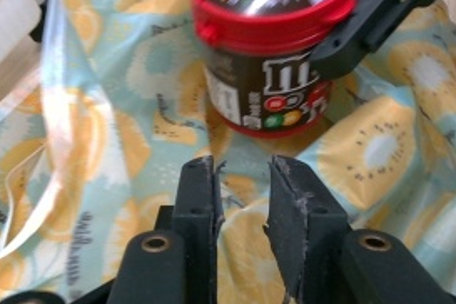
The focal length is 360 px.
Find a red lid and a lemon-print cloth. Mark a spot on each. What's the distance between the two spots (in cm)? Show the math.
Red lid: at (269, 4), depth ≈ 12.9 cm
Lemon-print cloth: at (52, 181), depth ≈ 12.7 cm
Gap in the image plane ≈ 9.9 cm
Depth gap = 12.9 - 12.7 = 0.2 cm
Distance = √(gap in the image plane² + depth gap²) = √(9.9² + 0.2²) = 9.9 cm
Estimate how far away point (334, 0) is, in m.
0.129
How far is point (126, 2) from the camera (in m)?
0.177
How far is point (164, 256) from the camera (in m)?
0.066
